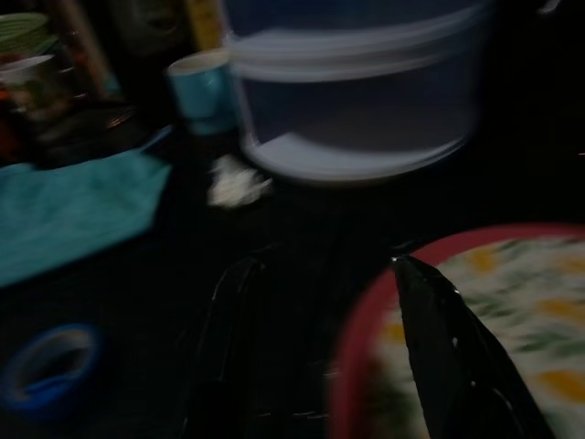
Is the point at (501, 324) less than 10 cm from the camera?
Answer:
no
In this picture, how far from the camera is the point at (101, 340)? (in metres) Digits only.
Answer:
0.225
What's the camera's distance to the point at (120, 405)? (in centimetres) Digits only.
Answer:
19.9
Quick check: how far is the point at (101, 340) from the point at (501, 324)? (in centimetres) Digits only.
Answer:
22.8
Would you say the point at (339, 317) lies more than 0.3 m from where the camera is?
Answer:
no
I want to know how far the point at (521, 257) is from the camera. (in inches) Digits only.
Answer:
8.4
